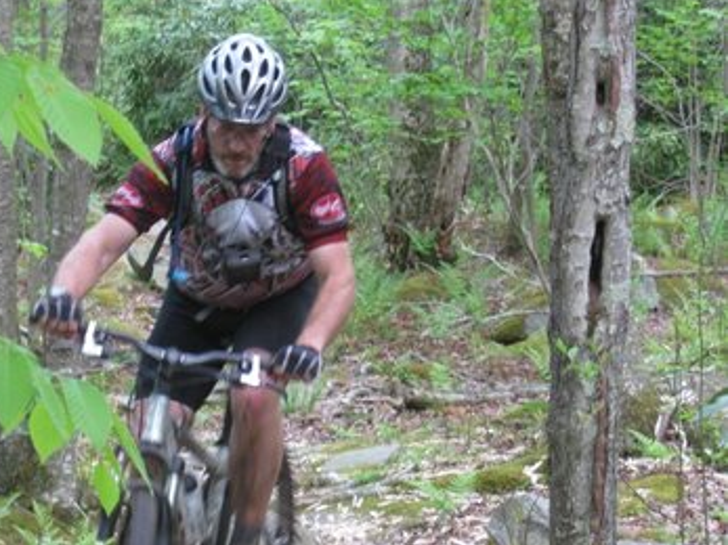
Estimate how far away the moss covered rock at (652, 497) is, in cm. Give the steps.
Opposite edges: (618, 500), (679, 487)
Physical size ≈ 33.4 cm
Size in the image = √((679 − 618)² + (500 − 487)²) = 62 px
Focal length ≈ 1550 px
Distance from the camera = focal length × physical size / size in the image = 1550 × 33.4 / 62 = 835.0 cm
